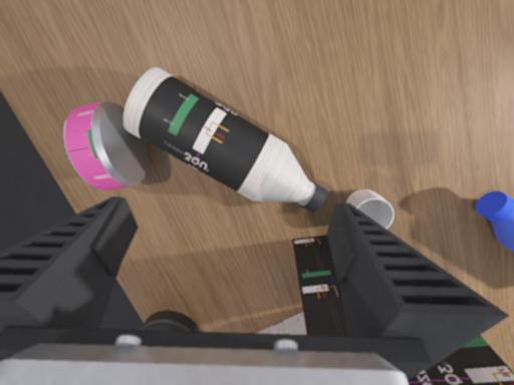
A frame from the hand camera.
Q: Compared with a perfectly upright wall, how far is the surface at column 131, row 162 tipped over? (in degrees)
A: 0
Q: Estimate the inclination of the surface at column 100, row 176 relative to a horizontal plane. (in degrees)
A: 32
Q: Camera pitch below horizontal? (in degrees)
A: 70
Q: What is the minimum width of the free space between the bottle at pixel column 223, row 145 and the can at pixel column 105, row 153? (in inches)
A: 0.2
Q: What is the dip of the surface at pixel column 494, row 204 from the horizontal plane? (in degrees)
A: 90
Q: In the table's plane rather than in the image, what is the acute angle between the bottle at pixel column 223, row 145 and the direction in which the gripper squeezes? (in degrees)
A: 29
